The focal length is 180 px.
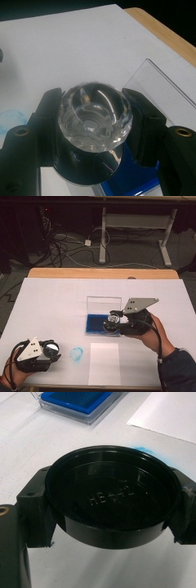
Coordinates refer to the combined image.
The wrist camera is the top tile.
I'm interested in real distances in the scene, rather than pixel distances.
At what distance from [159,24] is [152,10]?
915 mm

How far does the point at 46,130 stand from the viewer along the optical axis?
7.4 centimetres

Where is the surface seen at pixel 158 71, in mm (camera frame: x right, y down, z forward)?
(80, -35, 247)

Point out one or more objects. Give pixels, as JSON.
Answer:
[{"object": "clear-knobbed stamp", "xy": [94, 117]}]

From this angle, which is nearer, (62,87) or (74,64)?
(62,87)

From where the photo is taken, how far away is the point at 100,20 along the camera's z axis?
1.594 ft

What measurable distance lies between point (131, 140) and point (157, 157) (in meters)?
0.015

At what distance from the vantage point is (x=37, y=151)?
6.0 centimetres

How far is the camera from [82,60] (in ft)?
1.215

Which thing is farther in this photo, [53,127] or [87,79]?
[87,79]

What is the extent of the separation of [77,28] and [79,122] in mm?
414

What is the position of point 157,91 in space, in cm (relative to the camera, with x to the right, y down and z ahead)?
(8.0, -0.8, 25.4)

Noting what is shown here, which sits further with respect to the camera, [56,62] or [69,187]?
[56,62]

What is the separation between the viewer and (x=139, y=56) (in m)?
0.410

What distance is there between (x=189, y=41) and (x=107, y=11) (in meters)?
1.293

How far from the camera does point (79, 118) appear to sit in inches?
3.23

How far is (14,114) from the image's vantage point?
0.265 m

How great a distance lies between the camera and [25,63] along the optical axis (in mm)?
340
